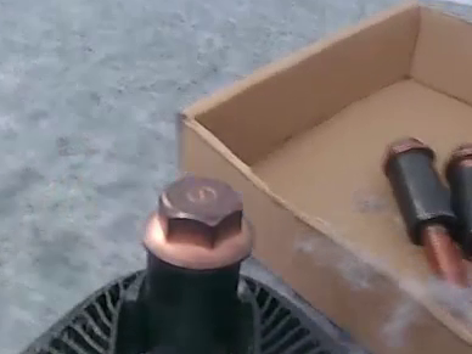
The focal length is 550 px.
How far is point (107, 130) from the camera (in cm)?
24.5
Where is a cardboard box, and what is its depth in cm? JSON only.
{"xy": [299, 134], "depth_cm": 24.0}
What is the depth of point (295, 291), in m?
0.180
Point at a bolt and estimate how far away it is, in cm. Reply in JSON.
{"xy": [421, 192], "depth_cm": 19.0}
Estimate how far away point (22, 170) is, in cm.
22.5
